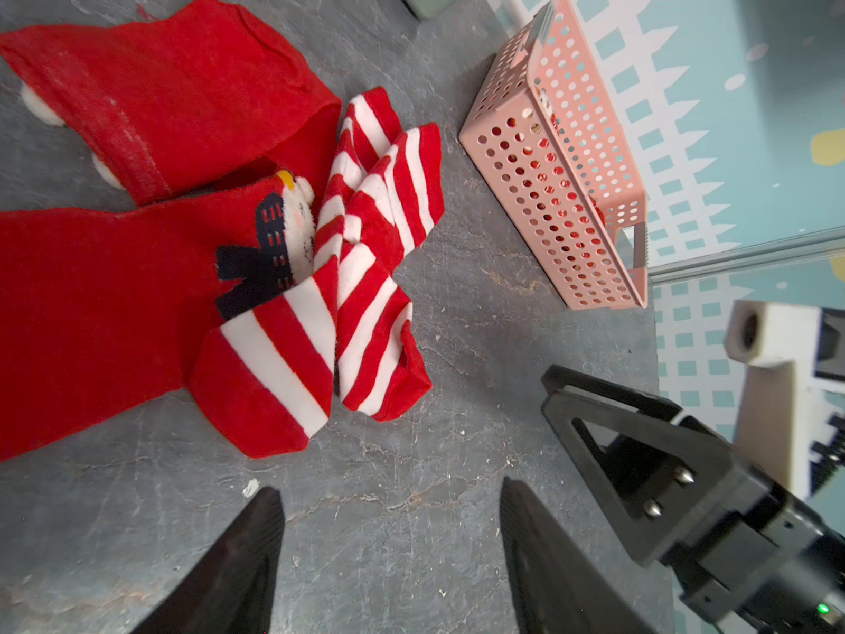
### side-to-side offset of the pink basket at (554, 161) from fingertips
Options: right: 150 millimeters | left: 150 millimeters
right: 150 millimeters

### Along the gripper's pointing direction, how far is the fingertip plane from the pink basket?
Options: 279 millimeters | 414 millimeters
279 millimeters

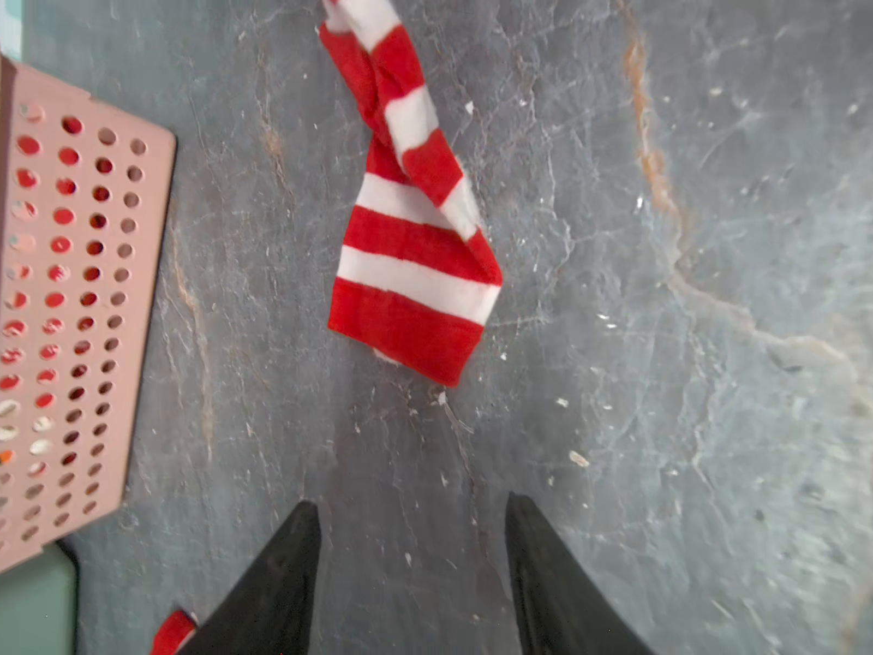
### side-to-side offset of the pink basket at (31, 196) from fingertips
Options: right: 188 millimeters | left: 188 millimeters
left: 188 millimeters

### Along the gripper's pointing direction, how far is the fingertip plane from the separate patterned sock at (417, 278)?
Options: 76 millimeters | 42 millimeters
76 millimeters

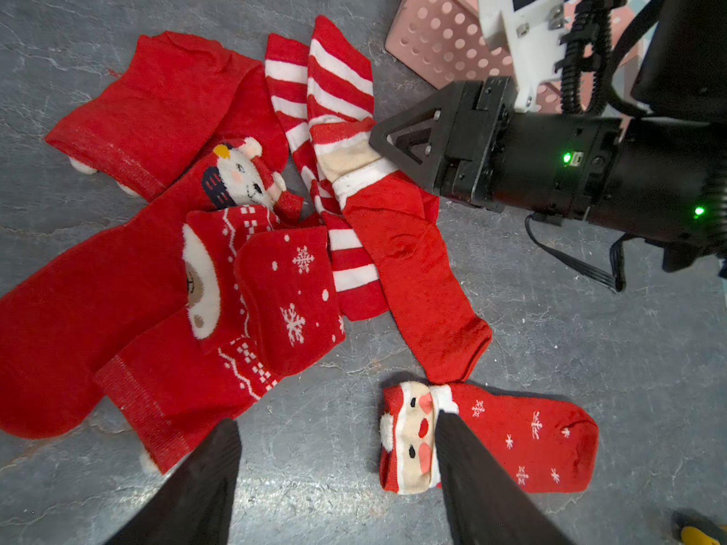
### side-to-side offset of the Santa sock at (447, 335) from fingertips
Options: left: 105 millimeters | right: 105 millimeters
right: 105 millimeters

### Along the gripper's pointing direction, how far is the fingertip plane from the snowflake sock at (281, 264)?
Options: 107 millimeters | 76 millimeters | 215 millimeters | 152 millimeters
107 millimeters

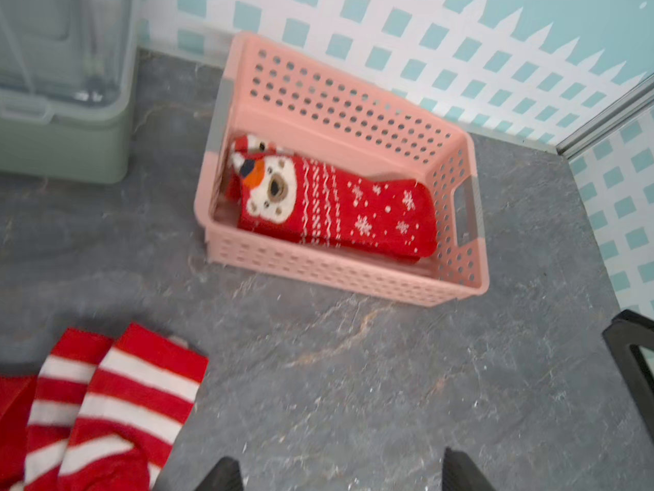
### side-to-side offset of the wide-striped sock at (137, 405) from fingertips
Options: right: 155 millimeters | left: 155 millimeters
left: 155 millimeters

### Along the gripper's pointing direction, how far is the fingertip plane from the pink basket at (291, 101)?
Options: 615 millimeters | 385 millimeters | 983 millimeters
385 millimeters

